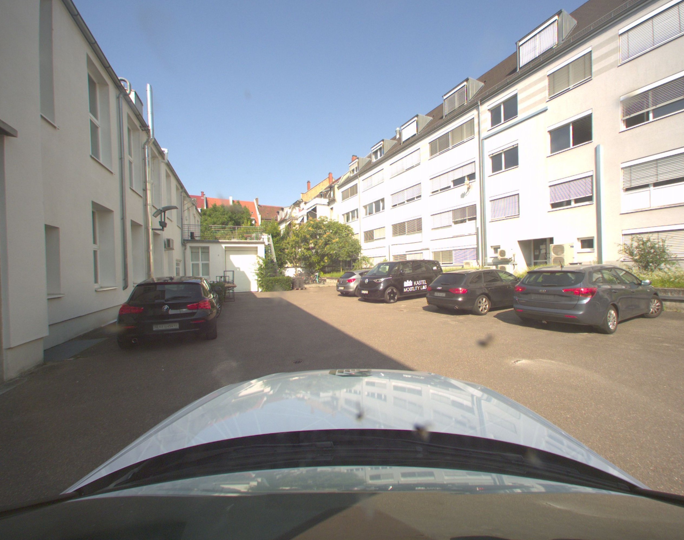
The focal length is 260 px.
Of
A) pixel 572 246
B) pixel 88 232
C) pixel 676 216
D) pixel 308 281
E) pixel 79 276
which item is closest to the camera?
pixel 79 276

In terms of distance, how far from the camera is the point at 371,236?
2999 centimetres

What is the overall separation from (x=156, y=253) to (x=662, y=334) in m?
18.2

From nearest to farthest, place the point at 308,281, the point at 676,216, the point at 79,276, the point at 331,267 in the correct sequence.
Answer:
the point at 79,276, the point at 676,216, the point at 308,281, the point at 331,267

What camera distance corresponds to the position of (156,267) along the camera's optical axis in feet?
44.2

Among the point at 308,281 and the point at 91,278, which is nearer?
the point at 91,278

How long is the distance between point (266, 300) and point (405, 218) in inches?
645

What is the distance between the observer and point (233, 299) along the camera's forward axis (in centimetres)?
1446

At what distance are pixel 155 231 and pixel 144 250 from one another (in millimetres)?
985

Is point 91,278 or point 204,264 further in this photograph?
point 204,264

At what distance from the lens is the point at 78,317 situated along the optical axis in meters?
6.40

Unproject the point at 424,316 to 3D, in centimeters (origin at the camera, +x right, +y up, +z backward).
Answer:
(260, -145, -820)

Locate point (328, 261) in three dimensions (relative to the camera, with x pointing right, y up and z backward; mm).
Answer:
(-1452, 902, -29684)

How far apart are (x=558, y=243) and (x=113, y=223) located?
19494mm

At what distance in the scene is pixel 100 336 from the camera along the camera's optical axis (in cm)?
650

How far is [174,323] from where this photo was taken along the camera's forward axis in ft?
17.1

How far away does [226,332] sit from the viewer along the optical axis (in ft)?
22.1

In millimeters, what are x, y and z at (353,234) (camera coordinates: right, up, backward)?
(1429, 4195, -31247)

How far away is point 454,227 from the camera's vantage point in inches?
795

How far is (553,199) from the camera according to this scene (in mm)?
14358

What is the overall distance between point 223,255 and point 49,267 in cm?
1620

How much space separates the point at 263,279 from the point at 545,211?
1897 cm
